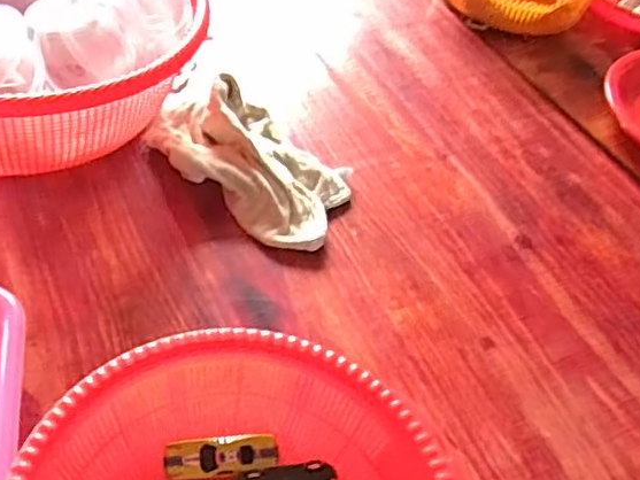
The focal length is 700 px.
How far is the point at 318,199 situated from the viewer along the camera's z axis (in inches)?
24.60

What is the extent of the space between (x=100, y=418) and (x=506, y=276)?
0.364 meters

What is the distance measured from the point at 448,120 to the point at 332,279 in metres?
0.261

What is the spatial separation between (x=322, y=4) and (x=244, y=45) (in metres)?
0.146

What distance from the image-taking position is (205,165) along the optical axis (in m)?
0.599

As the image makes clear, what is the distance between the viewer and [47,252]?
558mm

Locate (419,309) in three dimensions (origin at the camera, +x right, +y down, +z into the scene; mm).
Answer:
(80, 57, 574)

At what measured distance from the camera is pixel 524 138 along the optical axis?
745mm

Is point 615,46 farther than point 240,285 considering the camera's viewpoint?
Yes

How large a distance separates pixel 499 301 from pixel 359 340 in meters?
0.131

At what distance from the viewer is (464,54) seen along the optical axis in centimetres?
83.8

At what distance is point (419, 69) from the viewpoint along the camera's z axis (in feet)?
2.628

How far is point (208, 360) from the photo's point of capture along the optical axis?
0.431m

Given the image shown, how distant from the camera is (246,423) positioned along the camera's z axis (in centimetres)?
45.8

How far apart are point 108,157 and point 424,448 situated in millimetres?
405

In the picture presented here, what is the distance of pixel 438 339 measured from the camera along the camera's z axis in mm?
557

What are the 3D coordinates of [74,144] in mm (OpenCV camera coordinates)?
(-225, -87, 627)

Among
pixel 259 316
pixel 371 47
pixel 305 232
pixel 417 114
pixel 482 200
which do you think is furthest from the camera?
pixel 371 47

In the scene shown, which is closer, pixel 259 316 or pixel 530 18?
pixel 259 316

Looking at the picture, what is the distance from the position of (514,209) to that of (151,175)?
341 millimetres

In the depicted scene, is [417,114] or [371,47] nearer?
[417,114]

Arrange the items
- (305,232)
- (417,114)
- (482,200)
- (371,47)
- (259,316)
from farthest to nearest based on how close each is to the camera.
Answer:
(371,47) → (417,114) → (482,200) → (305,232) → (259,316)

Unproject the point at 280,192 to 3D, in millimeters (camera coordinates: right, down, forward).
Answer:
(-35, -42, 611)
